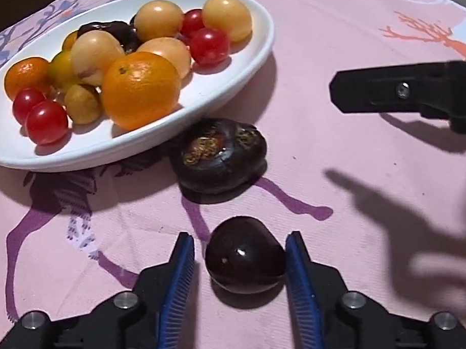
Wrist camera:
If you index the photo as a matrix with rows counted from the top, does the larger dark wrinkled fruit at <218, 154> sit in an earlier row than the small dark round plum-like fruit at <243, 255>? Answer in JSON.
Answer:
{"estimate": "yes"}
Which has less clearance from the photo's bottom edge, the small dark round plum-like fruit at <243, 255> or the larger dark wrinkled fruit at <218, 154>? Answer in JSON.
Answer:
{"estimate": "the small dark round plum-like fruit"}
